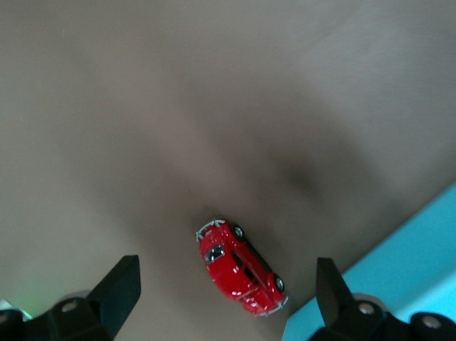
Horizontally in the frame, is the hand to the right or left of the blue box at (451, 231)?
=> left
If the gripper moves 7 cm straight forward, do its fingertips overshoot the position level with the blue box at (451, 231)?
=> yes
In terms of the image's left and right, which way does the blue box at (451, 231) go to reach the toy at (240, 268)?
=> left
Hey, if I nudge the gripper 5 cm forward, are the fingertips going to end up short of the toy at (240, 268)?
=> yes
